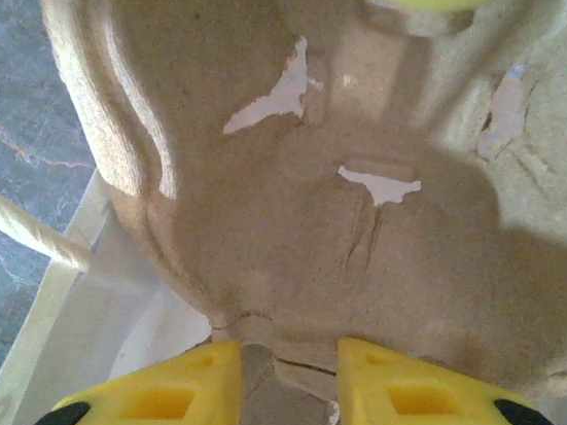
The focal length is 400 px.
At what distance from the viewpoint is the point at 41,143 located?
39.1 cm

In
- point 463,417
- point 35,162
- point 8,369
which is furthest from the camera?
point 35,162

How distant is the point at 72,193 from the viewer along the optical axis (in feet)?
1.229

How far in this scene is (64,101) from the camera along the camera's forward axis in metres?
0.404

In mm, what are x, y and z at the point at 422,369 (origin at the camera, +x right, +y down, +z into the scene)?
(26, 29, 74)

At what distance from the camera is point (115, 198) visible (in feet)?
0.266

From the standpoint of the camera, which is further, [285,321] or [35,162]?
[35,162]

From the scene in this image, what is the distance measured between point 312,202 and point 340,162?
12 mm

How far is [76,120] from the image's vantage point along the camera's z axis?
0.396 m

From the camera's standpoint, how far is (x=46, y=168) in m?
0.383

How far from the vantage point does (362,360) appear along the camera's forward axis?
7.8 cm

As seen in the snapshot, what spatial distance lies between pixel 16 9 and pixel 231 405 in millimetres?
527

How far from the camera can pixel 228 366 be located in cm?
7.7

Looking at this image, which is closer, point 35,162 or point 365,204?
point 365,204

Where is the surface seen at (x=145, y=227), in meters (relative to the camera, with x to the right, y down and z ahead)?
(-0.028, 0.003, 0.083)

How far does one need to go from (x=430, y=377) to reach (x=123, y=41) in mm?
77

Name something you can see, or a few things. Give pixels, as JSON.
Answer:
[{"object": "white handle", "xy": [16, 215]}]

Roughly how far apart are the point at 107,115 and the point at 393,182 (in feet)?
0.201
